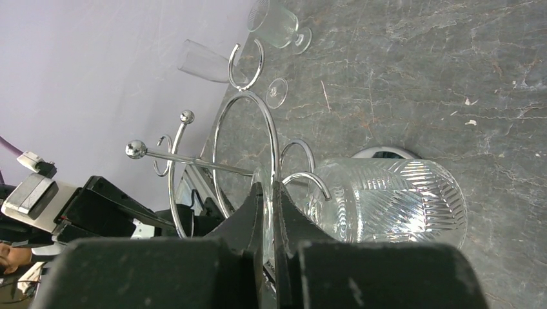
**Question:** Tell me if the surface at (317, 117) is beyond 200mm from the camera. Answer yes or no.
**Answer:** yes

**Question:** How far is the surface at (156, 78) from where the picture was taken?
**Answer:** 74.5cm

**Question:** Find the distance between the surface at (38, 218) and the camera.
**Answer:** 31.9cm

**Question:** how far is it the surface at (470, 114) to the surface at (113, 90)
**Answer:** 75.1cm

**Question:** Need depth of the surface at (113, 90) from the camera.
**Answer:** 70.6cm

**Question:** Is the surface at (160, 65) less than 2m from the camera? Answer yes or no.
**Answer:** yes

